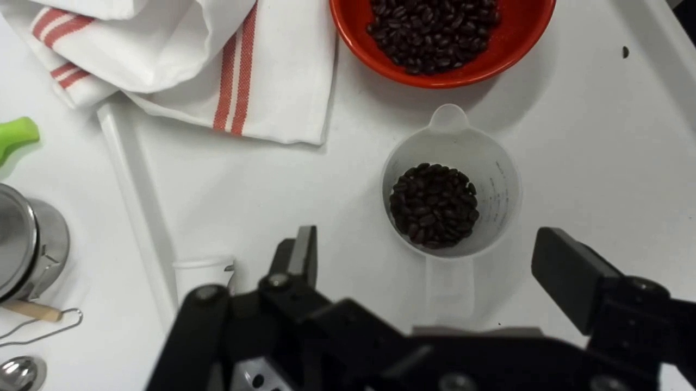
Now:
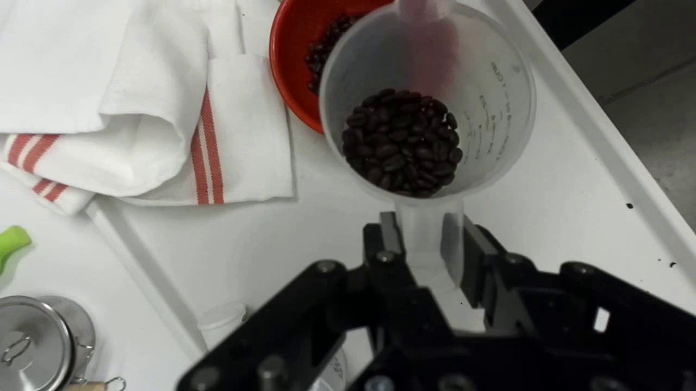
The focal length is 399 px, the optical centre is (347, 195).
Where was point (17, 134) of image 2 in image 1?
[51, 8]
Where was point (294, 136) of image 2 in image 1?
[338, 80]
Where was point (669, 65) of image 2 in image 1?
out of view
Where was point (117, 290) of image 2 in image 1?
[106, 210]
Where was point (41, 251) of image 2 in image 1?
[45, 152]
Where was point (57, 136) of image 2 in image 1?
[91, 20]
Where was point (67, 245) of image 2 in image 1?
[72, 151]
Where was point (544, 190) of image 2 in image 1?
[633, 201]
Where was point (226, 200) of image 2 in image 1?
[245, 131]
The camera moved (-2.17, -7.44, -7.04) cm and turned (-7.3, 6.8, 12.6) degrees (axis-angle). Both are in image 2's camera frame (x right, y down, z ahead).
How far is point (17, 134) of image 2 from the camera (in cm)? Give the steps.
In image 1: (51, 8)
Lens distortion: small
With the camera's turn undone = (51, 8) rotated by (7.3, -6.8, -12.6) degrees = (-102, 6)
Shift in y = 6 - 134 = -128 px
Pixels from centre = 6 - 195 = -189 px
Depth = (focal length * move down - pixels from centre * move ahead) / shift = (399 * (-7.44) - (-189) * (-7.04)) / (-128) = (-2968.56 - 1330.56) / (-128) = -4299.12 / (-128) = 33.6 cm
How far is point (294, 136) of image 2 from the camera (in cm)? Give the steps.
In image 1: (338, 80)
Lens distortion: small
With the camera's turn undone = (338, 80) rotated by (7.3, -6.8, -12.6) degrees = (257, 31)
Shift in y = 31 - 136 = -105 px
Pixels from centre = 31 - 195 = -164 px
Depth = (focal length * move down - pixels from centre * move ahead) / shift = (399 * (-7.44) - (-164) * (-7.04)) / (-105) = (-2968.56 - 1154.56) / (-105) = -4123.12 / (-105) = 39.3 cm
